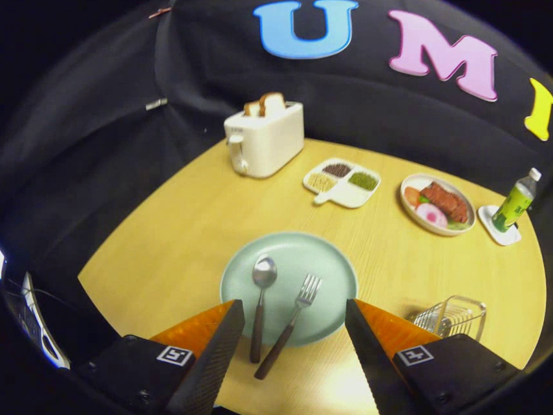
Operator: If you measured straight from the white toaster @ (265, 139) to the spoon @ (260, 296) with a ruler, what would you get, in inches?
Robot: 14.5
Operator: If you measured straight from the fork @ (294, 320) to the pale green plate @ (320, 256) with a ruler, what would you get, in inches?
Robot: 5.1
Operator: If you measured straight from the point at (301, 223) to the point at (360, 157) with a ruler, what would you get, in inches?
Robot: 14.6
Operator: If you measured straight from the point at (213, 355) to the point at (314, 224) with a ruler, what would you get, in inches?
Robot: 13.8
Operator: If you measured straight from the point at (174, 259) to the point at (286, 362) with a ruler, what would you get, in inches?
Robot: 11.5
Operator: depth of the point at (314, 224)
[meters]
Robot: 0.404
